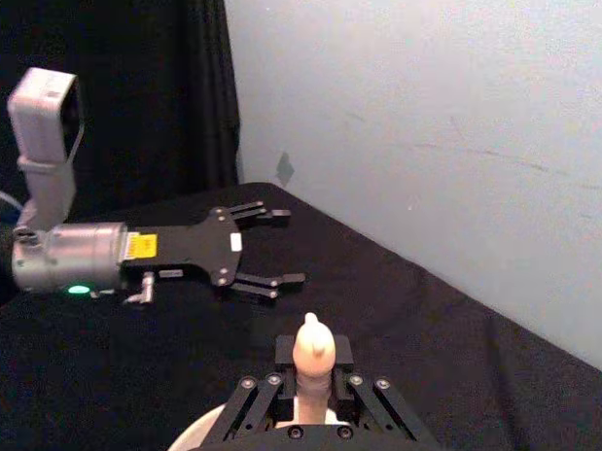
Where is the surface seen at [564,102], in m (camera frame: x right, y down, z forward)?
(0.236, -0.110, 0.343)

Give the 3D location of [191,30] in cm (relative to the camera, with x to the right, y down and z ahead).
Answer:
(-23.9, -42.4, 82.3)

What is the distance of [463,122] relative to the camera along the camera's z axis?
1.412 ft

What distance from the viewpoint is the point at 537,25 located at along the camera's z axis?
0.34 metres

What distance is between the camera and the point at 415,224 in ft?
1.73

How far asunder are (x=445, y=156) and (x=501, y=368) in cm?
24.0

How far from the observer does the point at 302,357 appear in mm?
137

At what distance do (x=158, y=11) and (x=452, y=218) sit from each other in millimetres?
728

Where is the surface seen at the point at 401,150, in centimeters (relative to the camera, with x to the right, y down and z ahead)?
(13.4, -10.1, 51.6)

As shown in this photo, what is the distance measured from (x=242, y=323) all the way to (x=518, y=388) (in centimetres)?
27.9

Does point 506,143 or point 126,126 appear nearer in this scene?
point 506,143

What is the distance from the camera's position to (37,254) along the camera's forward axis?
280 millimetres

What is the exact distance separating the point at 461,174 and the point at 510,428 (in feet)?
0.87

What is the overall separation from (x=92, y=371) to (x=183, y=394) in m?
0.10

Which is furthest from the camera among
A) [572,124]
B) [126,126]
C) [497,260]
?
[126,126]

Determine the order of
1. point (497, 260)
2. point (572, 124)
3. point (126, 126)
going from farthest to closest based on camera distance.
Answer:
1. point (126, 126)
2. point (497, 260)
3. point (572, 124)

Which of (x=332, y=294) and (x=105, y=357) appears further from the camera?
(x=332, y=294)

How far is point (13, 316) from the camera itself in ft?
1.40

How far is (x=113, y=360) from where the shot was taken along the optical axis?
0.37 metres

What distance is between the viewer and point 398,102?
19.65 inches

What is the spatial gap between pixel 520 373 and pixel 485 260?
0.438 feet

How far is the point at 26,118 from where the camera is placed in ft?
0.64
